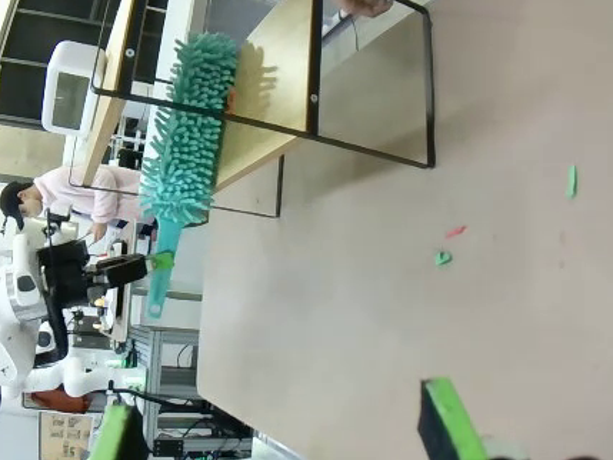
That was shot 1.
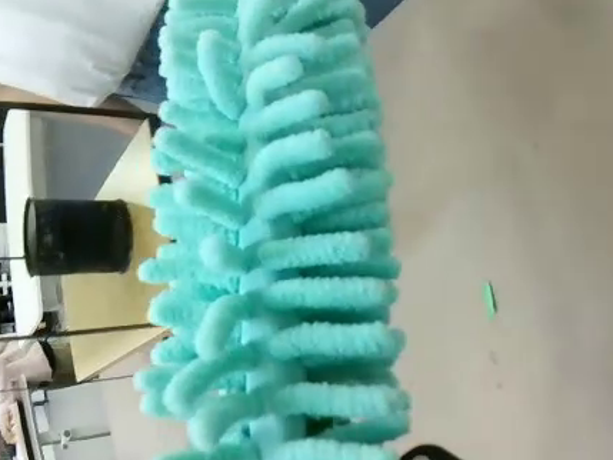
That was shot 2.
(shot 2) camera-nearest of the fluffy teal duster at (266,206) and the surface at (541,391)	the fluffy teal duster at (266,206)
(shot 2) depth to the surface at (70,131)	2.279 m
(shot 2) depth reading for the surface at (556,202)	0.339 m
